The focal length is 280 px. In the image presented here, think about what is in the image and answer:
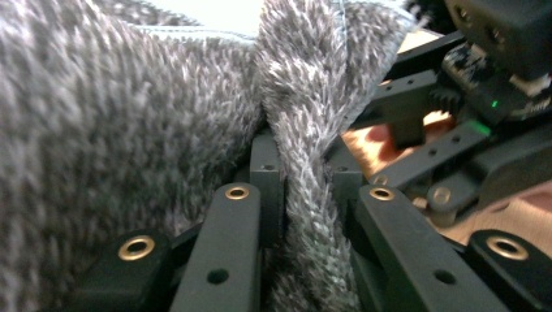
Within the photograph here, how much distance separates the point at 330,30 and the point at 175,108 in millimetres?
55

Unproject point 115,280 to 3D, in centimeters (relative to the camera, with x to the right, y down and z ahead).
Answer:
(-2.9, 2.2, 5.0)

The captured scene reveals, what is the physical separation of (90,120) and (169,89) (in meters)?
0.02

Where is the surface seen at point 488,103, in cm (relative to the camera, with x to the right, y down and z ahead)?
(9.0, -2.2, 11.8)

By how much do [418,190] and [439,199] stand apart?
1.0 cm

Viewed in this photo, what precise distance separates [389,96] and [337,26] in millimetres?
91

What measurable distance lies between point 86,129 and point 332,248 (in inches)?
2.88

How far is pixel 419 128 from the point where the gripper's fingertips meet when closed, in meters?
0.12

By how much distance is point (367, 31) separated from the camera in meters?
0.09

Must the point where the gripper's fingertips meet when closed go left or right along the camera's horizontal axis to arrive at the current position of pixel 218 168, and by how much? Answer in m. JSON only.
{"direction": "left", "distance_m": 0.024}

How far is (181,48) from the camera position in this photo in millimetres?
81

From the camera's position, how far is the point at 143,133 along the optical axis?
87 millimetres

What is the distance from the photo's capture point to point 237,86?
3.63 inches

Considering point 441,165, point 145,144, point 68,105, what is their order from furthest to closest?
1. point 441,165
2. point 145,144
3. point 68,105

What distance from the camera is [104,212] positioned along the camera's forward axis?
3.32 inches

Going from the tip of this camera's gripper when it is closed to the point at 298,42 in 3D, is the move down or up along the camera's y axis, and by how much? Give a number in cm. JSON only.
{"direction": "up", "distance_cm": 3.1}

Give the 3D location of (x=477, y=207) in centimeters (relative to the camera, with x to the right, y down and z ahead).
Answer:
(8.4, 2.1, 11.8)

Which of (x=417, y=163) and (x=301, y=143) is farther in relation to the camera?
(x=417, y=163)

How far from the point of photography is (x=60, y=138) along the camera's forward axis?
0.07 m

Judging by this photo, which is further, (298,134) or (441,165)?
(441,165)

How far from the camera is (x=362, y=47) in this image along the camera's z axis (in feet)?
0.30

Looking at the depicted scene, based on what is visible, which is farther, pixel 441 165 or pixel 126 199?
pixel 441 165

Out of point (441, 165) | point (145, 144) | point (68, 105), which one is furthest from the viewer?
point (441, 165)

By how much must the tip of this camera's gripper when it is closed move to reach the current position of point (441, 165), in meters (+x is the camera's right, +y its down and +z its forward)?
(0.066, 0.009, 0.012)

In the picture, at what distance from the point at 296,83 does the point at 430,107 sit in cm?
11.8

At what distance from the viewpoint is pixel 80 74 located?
62 millimetres

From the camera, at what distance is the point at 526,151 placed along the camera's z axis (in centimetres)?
10.6
